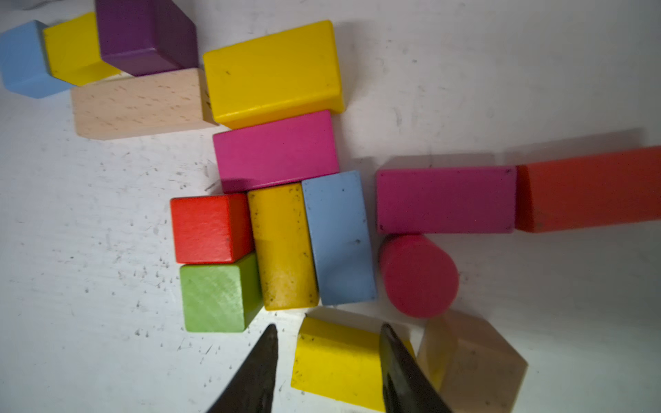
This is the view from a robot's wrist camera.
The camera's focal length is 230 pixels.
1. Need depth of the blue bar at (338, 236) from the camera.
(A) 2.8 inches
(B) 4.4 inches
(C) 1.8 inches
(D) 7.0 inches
B
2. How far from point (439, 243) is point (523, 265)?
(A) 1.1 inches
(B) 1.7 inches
B
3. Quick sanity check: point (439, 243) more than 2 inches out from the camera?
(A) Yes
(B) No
A
